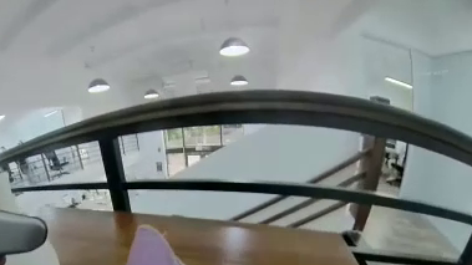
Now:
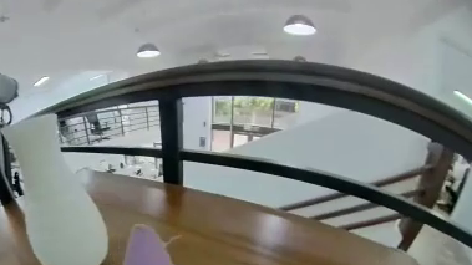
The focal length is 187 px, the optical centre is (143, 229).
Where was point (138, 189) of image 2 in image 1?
[89, 219]
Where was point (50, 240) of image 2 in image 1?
[14, 264]
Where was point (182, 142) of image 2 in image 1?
[123, 175]
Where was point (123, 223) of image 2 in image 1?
[80, 248]
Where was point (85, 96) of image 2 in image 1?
[38, 141]
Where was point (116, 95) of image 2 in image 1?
[64, 139]
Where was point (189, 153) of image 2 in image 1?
[131, 183]
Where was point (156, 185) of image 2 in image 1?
[104, 214]
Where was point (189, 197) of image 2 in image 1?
[131, 220]
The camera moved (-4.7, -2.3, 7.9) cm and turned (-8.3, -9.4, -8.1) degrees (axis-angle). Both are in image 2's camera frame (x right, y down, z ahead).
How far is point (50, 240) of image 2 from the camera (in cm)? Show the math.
Match in image 1: (14, 264)
Lens distortion: too large to triangulate
Estimated depth ≈ 20.3 cm
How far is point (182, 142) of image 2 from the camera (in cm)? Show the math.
Match in image 1: (123, 175)
Lens distortion: too large to triangulate
Estimated depth ≈ 51.9 cm
